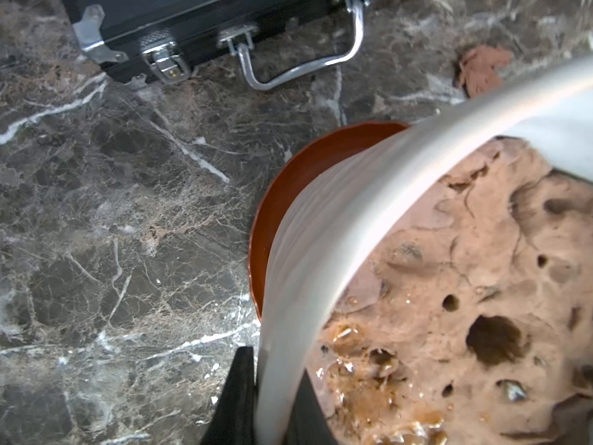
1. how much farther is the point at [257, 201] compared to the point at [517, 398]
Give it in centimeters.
That's about 10.5 cm.
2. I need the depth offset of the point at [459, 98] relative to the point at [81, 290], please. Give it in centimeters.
Approximately 3.2 cm.
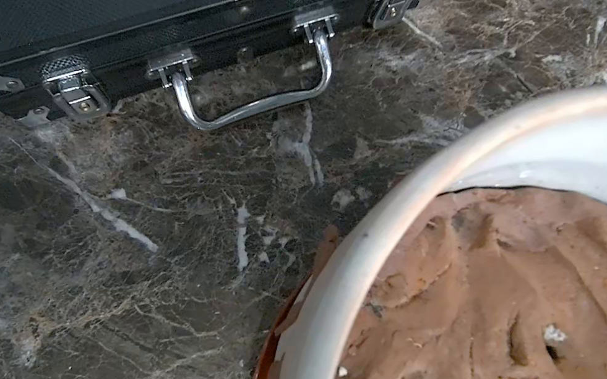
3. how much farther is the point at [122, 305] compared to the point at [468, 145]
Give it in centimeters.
That's about 14.0 cm.
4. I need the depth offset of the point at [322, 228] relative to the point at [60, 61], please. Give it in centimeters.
Approximately 4.5 cm.
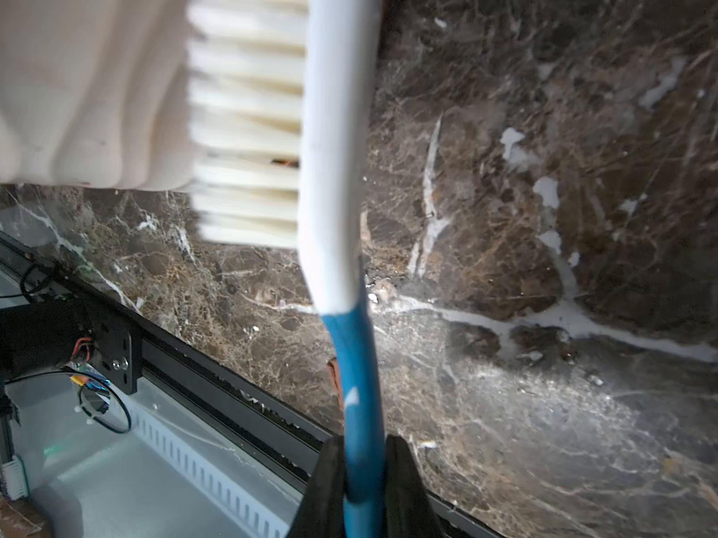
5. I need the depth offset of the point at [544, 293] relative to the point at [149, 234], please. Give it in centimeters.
Approximately -12.3 cm.
